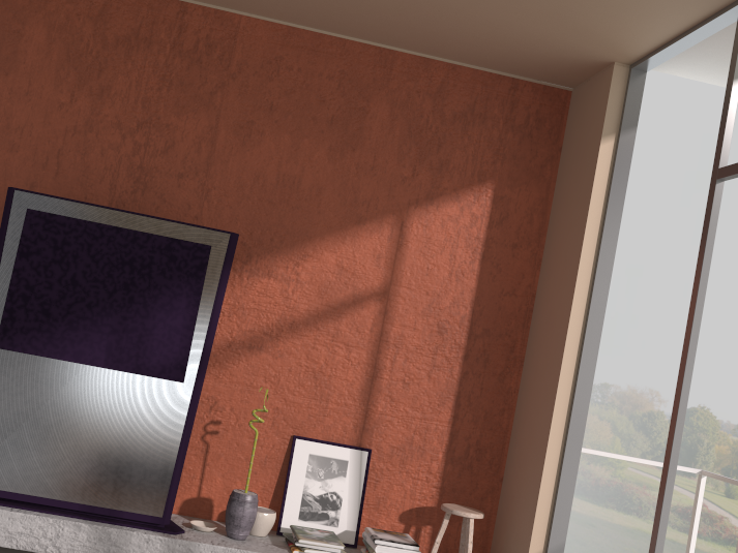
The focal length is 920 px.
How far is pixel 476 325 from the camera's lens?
544 cm

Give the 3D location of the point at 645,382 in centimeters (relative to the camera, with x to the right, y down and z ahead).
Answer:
(628, 243, 2126)

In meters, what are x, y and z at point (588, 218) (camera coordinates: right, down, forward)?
(1.17, -0.31, 4.97)

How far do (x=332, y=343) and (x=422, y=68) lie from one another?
1.71 m

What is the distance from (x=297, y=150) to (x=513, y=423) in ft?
6.68

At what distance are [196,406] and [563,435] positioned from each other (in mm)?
1934

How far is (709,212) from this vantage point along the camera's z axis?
4020 millimetres

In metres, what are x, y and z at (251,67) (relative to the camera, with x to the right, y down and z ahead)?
(-0.68, -1.21, 5.28)

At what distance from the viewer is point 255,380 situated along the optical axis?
5196 millimetres

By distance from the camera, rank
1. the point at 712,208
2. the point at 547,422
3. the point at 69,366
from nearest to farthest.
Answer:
1. the point at 712,208
2. the point at 69,366
3. the point at 547,422

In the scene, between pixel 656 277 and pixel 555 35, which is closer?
pixel 555 35

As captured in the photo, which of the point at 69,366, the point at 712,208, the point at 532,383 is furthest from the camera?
the point at 532,383

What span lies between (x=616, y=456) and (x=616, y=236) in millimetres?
1170

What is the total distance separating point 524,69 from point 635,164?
58.0 feet

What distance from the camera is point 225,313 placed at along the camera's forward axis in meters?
5.19

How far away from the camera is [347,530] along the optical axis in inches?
203

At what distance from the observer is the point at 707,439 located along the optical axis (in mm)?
20436

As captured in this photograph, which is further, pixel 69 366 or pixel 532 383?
pixel 532 383

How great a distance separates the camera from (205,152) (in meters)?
5.21

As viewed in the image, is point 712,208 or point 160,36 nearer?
point 712,208

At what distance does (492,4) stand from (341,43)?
3.68 ft

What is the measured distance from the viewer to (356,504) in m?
5.19

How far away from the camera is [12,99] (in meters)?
5.04
